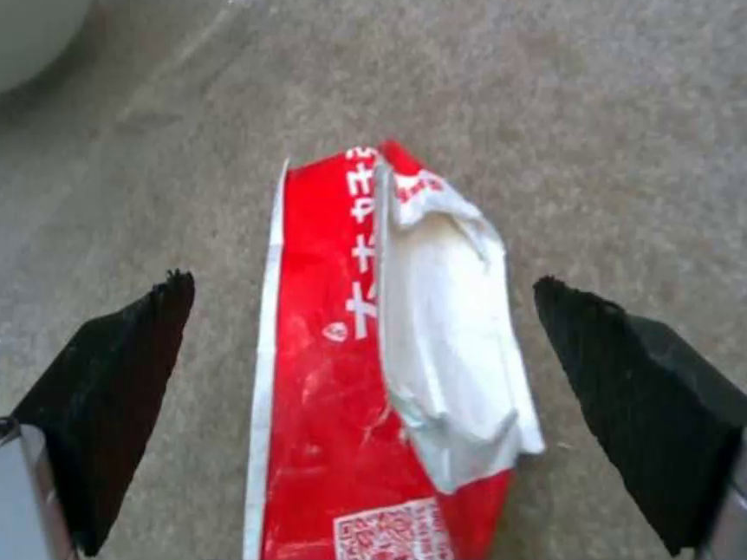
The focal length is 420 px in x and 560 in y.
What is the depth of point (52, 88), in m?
0.334
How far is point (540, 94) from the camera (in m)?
0.229
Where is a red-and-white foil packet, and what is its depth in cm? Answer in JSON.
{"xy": [381, 463], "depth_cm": 14.7}
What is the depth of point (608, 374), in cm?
9.4
